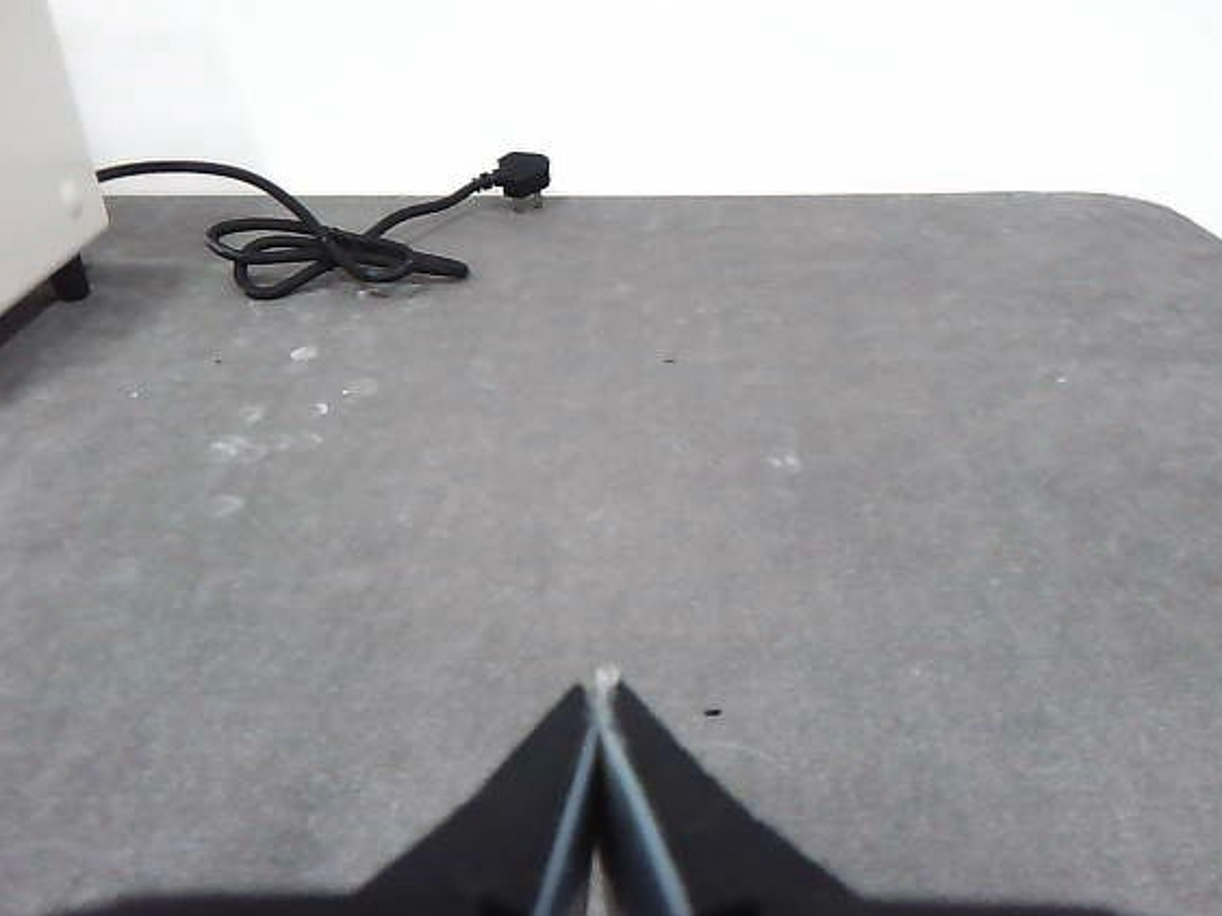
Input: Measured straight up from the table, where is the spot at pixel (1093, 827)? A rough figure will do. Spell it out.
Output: zero centimetres
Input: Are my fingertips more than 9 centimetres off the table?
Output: yep
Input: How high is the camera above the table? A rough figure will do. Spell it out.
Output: twenty-one centimetres
